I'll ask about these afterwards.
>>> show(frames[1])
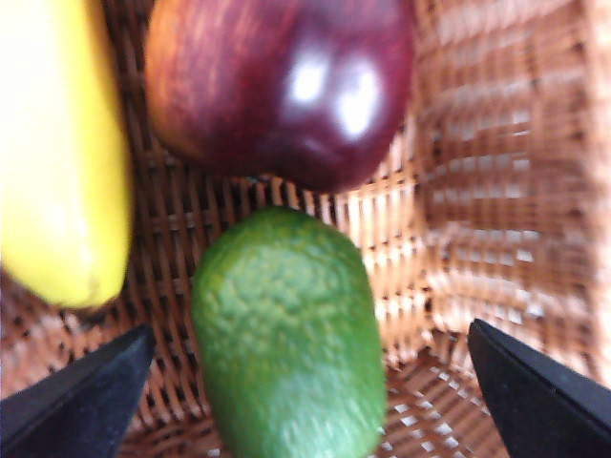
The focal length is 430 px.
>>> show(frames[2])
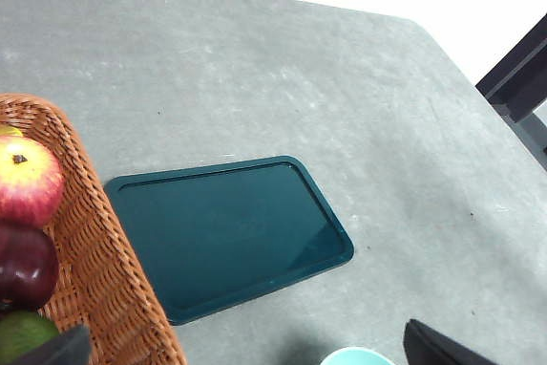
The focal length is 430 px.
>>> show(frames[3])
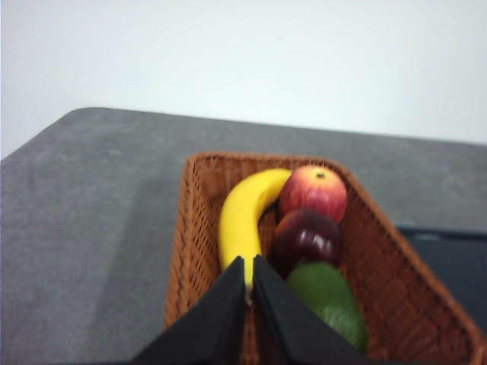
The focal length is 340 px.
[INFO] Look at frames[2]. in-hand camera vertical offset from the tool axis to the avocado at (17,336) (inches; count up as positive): -3.5
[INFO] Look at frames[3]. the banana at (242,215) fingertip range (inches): 7.8
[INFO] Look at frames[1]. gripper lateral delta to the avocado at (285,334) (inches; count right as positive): -0.3
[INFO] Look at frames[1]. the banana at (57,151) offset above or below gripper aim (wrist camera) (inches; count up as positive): 2.1
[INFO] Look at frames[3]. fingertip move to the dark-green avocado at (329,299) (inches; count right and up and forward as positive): 2.0, -3.0, 3.0
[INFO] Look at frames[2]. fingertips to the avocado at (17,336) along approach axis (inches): 5.0
